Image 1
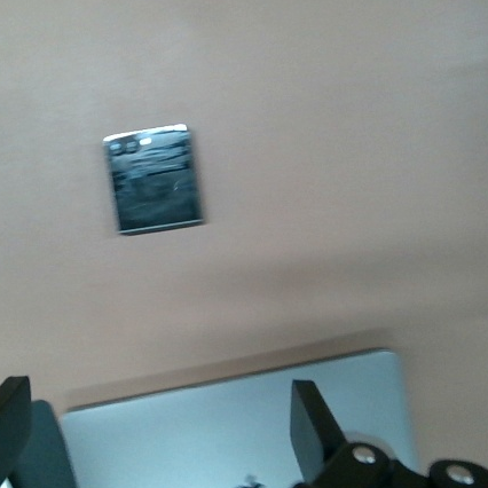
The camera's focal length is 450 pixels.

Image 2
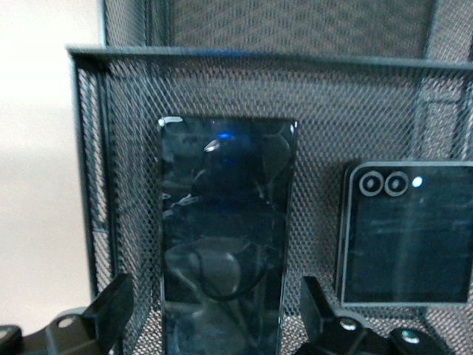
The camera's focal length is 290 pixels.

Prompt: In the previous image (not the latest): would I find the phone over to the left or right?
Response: left

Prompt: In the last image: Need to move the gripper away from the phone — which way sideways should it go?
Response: left

